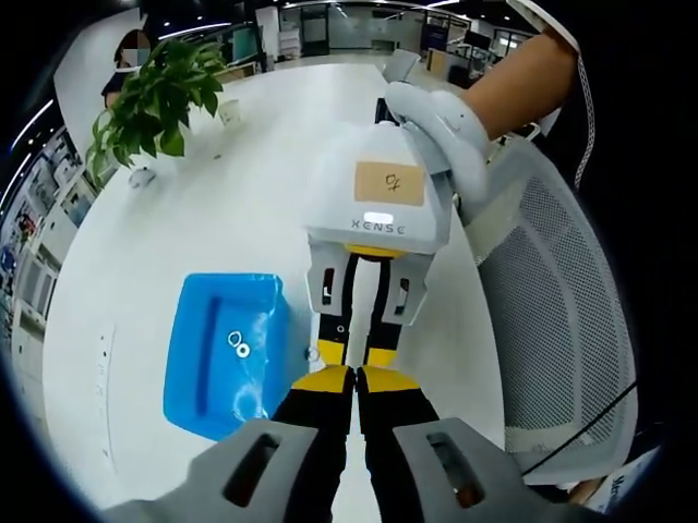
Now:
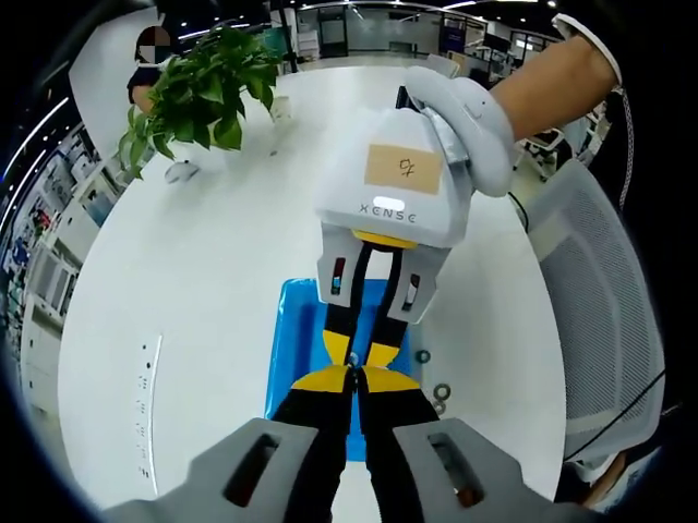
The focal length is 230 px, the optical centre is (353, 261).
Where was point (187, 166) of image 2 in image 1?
[146, 172]
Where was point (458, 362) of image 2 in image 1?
[353, 363]
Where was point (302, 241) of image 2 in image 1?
[222, 239]
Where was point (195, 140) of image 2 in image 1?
[144, 150]
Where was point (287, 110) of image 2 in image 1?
[236, 113]
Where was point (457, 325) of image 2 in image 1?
[355, 323]
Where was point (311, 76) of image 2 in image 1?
[276, 76]
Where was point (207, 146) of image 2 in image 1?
[155, 155]
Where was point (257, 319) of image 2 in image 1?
hidden
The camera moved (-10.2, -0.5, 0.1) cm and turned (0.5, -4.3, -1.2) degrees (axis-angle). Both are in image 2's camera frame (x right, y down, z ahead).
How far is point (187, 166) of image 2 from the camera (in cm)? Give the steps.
Same point in image 1: (146, 172)
Lens distortion: too large to triangulate
Depth ≈ 43.9 cm
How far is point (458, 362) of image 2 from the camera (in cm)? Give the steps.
Same point in image 1: (353, 363)
Lens distortion: too large to triangulate
Depth ≈ 21.8 cm
